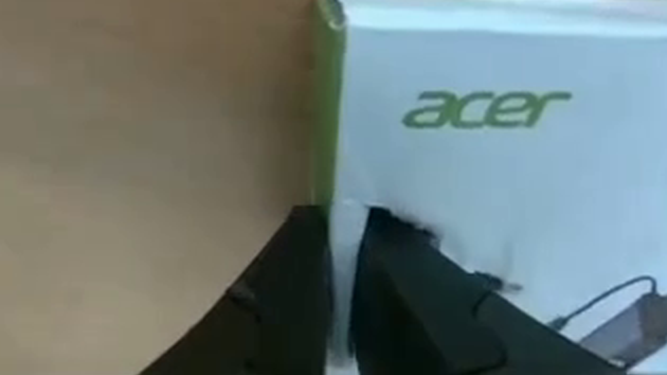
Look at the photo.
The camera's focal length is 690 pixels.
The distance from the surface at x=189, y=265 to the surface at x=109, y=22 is 4.5cm.
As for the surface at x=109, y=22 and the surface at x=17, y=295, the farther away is the surface at x=17, y=295.
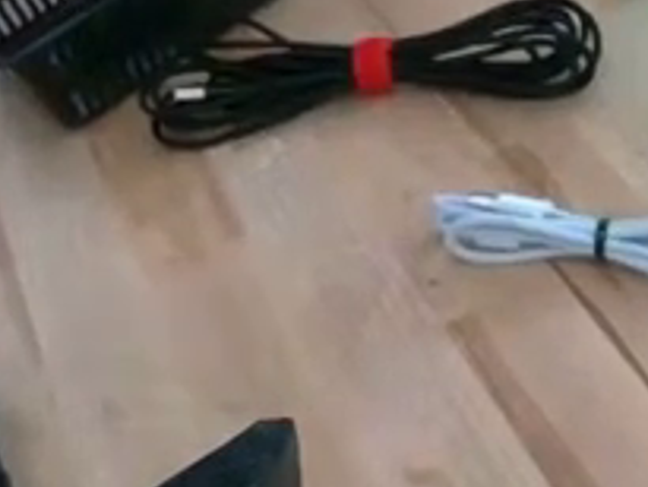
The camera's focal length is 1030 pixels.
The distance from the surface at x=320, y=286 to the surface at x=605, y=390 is 11.3cm.
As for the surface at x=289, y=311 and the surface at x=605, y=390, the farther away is the surface at x=289, y=311.
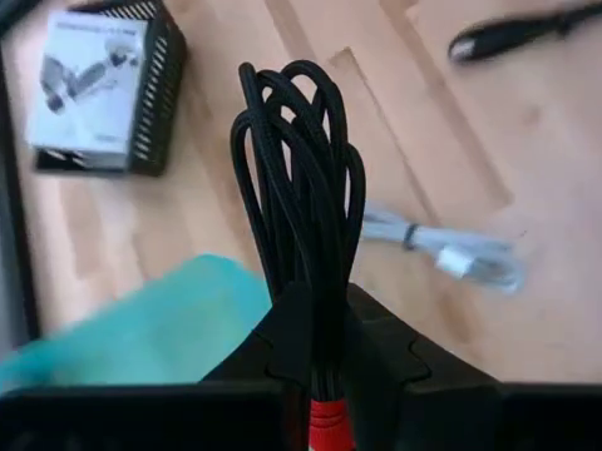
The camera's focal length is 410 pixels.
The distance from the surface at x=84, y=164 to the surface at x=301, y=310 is 30.9cm.
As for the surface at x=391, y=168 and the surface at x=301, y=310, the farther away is the surface at x=391, y=168.
